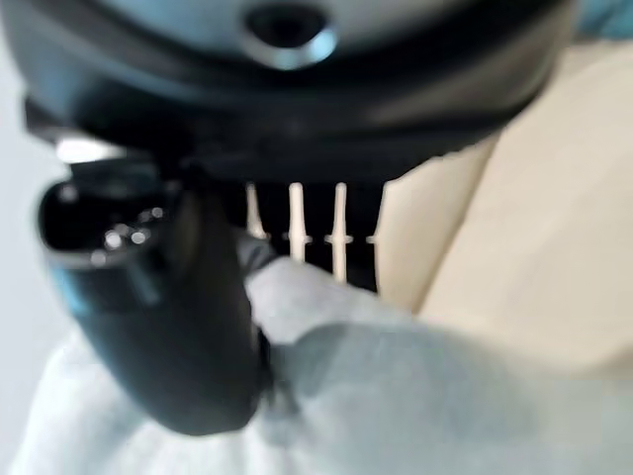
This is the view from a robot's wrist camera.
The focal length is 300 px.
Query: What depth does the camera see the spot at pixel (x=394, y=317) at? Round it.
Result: Around 10 centimeters
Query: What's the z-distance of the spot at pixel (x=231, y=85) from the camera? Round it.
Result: Around 5 centimeters
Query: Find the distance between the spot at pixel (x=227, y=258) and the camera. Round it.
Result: Around 7 centimeters
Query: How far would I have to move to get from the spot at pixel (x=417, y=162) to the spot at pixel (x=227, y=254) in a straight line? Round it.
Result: Around 5 centimeters
